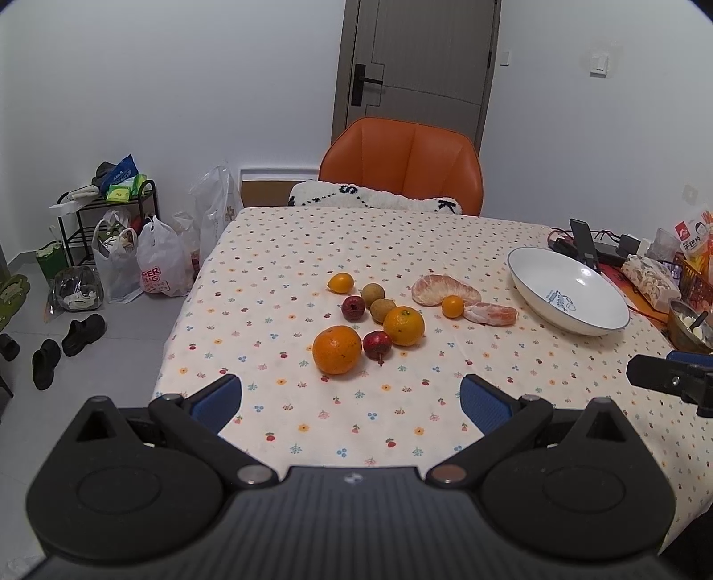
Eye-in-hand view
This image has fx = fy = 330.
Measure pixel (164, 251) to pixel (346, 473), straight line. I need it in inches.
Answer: About 59.6 inches.
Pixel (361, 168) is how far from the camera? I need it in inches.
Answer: About 36.6 inches.
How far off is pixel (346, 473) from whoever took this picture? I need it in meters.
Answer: About 0.060 meters.
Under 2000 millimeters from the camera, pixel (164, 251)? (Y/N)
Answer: Y.
